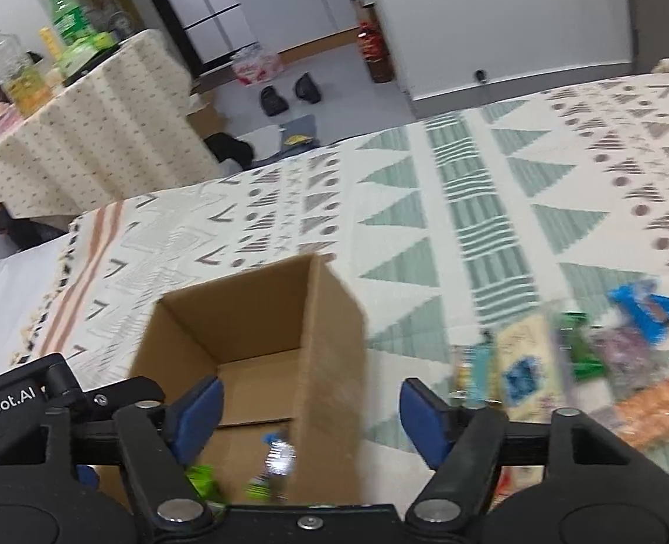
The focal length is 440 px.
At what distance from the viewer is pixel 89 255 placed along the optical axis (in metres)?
0.651

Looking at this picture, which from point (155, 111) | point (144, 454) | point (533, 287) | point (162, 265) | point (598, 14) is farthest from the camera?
point (598, 14)

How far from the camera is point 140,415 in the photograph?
0.086 m

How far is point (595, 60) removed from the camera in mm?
1240

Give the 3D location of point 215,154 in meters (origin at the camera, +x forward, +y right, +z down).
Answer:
(1.532, -0.434, -0.435)

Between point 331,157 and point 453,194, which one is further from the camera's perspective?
point 331,157

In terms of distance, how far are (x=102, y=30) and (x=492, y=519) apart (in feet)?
10.394

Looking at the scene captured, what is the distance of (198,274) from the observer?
1.687 ft

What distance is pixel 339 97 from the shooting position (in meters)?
1.809

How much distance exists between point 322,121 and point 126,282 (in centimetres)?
132.3

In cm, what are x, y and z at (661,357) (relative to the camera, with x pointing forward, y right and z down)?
(24.3, 23.5, 5.9)

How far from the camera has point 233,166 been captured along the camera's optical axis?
135.9 centimetres

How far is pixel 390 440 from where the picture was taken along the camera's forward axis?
0.283m

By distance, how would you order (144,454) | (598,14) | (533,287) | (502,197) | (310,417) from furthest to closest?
(598,14) > (502,197) > (533,287) > (310,417) > (144,454)

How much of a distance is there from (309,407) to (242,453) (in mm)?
131

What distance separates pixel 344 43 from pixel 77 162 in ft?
6.590

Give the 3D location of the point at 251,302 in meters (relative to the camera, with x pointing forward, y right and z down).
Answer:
(0.323, -0.062, 0.023)

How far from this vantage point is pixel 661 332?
0.818ft

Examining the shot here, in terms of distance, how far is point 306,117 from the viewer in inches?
69.28

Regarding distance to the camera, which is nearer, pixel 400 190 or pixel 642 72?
pixel 400 190

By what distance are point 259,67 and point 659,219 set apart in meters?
2.324

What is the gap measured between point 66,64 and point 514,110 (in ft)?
2.719
